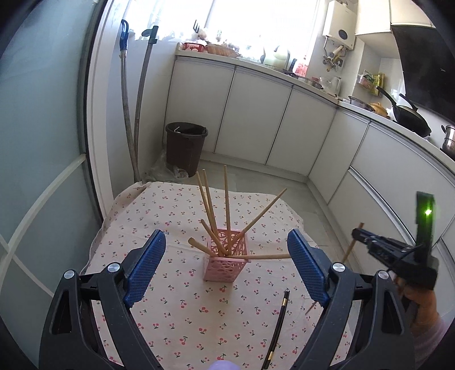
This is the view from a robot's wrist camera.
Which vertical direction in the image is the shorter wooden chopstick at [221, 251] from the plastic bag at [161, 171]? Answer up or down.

Down

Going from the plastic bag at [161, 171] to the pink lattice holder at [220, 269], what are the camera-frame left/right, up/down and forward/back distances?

38.1 centimetres to the right; 24.3 centimetres down; 69.4 centimetres back

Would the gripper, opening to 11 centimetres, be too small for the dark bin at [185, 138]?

Yes

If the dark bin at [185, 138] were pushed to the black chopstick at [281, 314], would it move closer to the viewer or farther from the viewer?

Closer

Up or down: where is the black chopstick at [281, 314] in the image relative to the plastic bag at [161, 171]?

Down

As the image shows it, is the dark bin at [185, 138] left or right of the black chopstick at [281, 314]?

Left

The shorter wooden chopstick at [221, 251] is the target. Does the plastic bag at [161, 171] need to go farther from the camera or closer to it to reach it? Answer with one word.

Closer

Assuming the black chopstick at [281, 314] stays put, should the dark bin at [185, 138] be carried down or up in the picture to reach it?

Down

